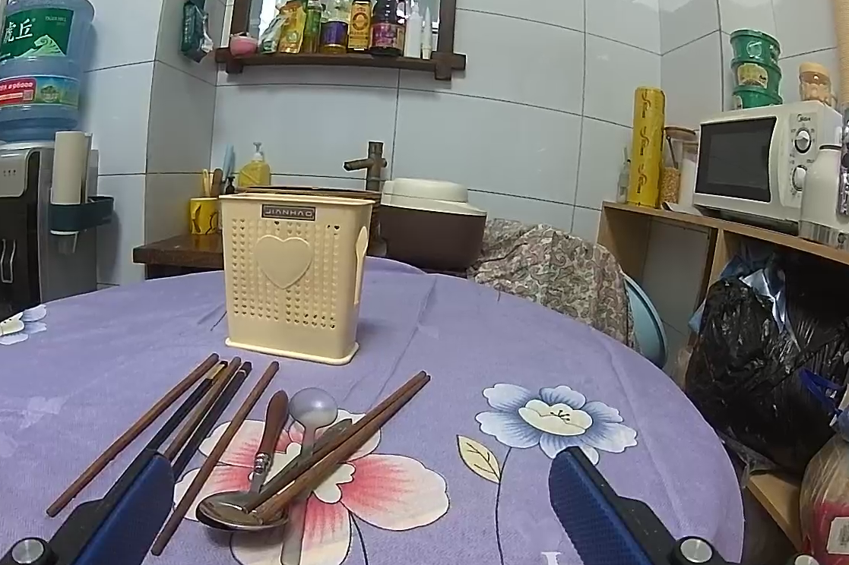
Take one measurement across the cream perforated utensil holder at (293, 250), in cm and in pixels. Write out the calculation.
Physical size ≈ 13.5 cm
Edges: (224, 269), (361, 283)
Size in the image = sqrt((361 - 224)^2 + (283 - 269)^2) = 138 px
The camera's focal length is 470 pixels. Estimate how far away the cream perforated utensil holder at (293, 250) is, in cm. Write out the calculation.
Distance from the camera = focal length * physical size / size in the image = 470 * 13.5 / 138 = 46.0 cm
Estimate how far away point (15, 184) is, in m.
0.785
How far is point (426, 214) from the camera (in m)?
0.920
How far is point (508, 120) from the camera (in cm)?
129.2
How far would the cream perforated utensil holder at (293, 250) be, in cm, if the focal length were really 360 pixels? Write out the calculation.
Distance from the camera = focal length * physical size / size in the image = 360 * 13.5 / 138 = 35.2 cm
